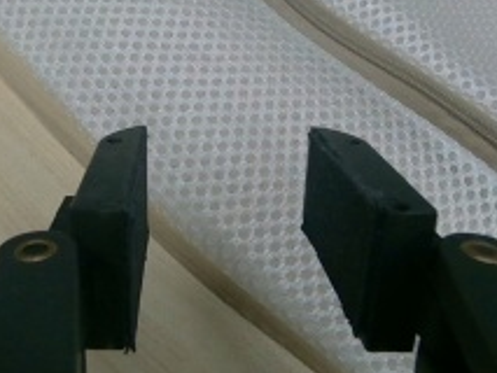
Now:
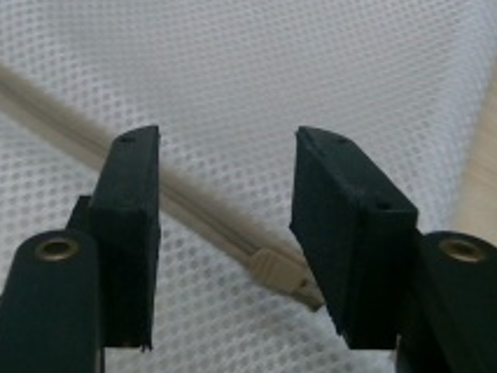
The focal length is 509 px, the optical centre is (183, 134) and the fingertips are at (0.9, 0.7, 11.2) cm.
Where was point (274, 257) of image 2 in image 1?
out of view
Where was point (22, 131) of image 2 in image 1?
[298, 36]
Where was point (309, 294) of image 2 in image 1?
out of view
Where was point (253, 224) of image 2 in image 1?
out of view
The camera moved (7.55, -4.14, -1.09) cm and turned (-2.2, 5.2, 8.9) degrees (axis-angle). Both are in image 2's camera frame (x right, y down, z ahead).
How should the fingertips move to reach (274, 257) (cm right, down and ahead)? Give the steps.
Same point in image 1: out of view, so can't triangulate
Depth: about 16.1 cm
Right of the camera = (x - centre x) * depth / focal length = (274 - 183) * 16.1 / 509 = 2.9 cm
Down from the camera = (y - centre y) * depth / focal length = (257 - 134) * 16.1 / 509 = 3.9 cm
Offset = (right, down, depth) - fingertips = (2.9, 3.9, 16.1) - (0.9, 0.7, 11.2) = (2.0, 3.2, 4.9) cm
If I closed now, would that point be between the fingertips? no
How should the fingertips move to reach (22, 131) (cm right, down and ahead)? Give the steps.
Same point in image 1: (298, 36)
Lens distortion: small
Corrected for the turn = (298, 36) rotated by (2.2, -5.2, -8.9) degrees = (233, 4)
Parallax in x = 233 - 22 = 211 px
Pixels from centre = 233 - 183 = 50 px
Depth = (focal length * move right - pixels from centre * move ahead) / parallax = (509 * 7.55 - 50 * (-1.09)) / 211 = (3842.95 - (-54.5)) / 211 = 3897.45 / 211 = 18.5 cm
Right of the camera = (x - centre x) * depth / focal length = (22 - 183) * 18.5 / 509 = -5.9 cm
Down from the camera = (y - centre y) * depth / focal length = (131 - 134) * 18.5 / 509 = -0.1 cm
Offset = (right, down, depth) - fingertips = (-5.9, -0.1, 18.5) - (0.9, 0.7, 11.2) = (-6.8, -0.8, 7.3) cm
If I closed now, would that point be between the fingertips? no
